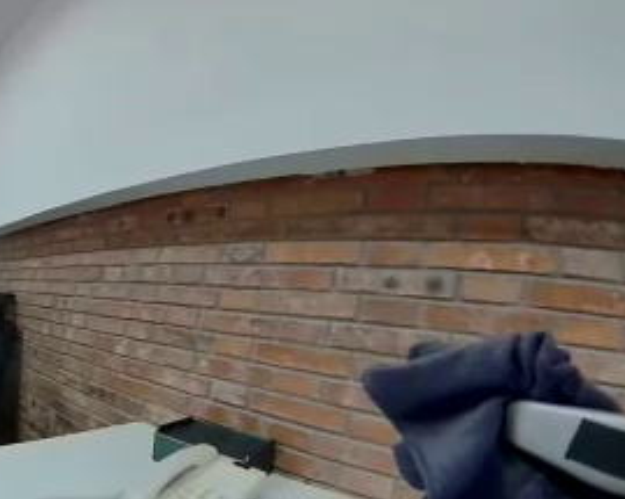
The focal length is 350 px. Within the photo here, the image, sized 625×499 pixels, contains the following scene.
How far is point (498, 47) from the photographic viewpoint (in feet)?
1.93

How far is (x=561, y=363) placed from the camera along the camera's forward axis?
160 mm

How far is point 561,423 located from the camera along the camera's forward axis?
0.14m

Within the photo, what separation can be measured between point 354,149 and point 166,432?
71.8 centimetres

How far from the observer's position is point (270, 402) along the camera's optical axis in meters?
0.74

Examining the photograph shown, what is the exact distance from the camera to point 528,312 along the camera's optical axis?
59.0 cm

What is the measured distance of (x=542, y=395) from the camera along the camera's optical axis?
15.5 centimetres

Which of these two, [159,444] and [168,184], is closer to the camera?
[159,444]

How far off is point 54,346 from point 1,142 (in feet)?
4.55

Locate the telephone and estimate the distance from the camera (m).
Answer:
(180, 483), 0.474 m

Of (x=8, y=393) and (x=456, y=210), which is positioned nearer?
(x=456, y=210)

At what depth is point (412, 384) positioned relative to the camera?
184 mm

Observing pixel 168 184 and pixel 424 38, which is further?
pixel 168 184

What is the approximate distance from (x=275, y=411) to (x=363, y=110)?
65.2 cm

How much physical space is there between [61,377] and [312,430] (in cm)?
110.1

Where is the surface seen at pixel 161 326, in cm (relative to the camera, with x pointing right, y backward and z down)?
(-43.5, -93.2, 21.2)

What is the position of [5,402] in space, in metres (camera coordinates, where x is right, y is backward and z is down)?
(-1.650, -1.334, 0.756)

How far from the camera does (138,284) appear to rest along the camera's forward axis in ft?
3.33

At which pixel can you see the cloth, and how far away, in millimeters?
(475, 418), 165 millimeters
